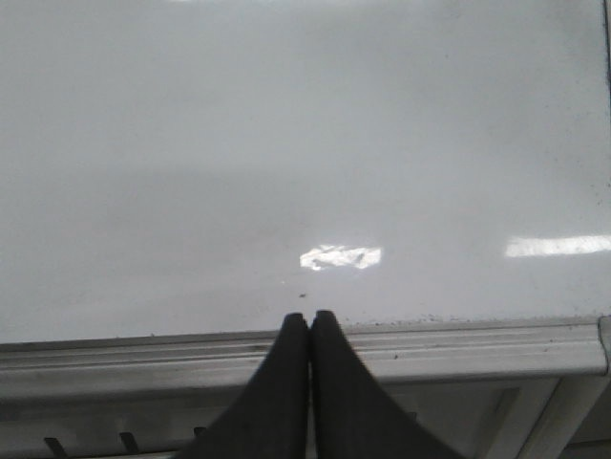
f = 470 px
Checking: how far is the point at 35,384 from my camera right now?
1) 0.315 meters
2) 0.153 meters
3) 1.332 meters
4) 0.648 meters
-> 2) 0.153 meters
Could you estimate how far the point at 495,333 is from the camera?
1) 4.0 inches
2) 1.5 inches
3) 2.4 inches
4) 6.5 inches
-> 4) 6.5 inches
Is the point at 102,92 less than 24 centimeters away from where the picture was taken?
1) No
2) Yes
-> 2) Yes
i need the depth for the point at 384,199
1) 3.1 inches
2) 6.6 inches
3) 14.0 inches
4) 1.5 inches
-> 2) 6.6 inches
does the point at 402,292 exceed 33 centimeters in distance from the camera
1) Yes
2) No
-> 2) No
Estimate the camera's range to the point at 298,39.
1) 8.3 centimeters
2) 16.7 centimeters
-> 2) 16.7 centimeters
